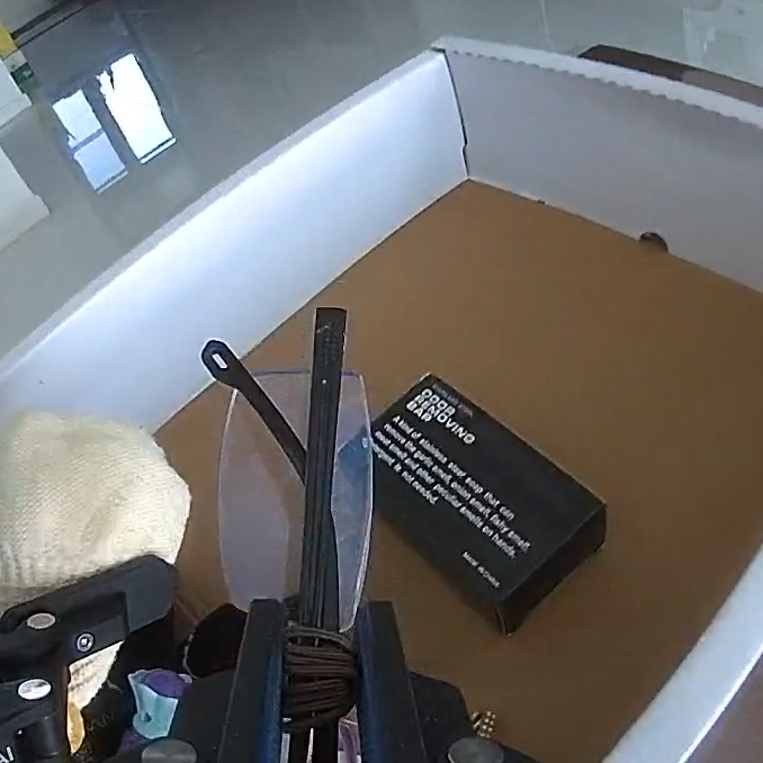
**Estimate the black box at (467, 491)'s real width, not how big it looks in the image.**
5.7 centimeters

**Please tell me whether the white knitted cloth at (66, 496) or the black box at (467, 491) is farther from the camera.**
My answer is the black box.

